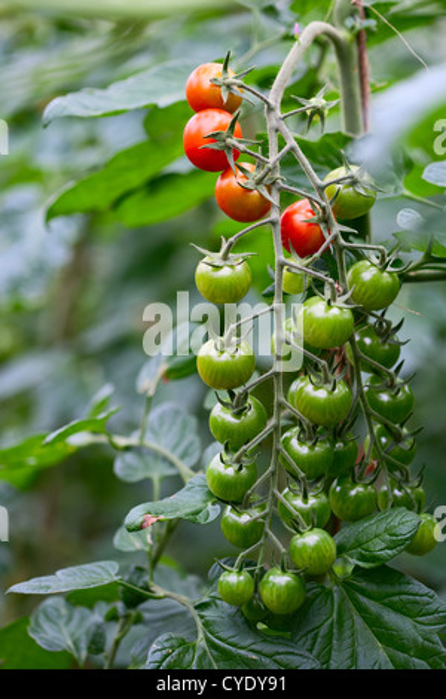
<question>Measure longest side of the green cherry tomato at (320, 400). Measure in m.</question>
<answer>~0.028 meters</answer>
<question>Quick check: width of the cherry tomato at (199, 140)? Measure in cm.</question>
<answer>~2.9 centimeters</answer>
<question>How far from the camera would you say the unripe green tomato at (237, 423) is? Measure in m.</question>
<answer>~0.481 meters</answer>
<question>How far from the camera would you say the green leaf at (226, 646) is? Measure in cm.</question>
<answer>~51.2 centimeters</answer>
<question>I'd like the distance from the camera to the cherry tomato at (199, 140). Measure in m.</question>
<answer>~0.499 meters</answer>
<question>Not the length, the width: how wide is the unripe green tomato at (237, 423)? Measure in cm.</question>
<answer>~2.6 centimeters</answer>
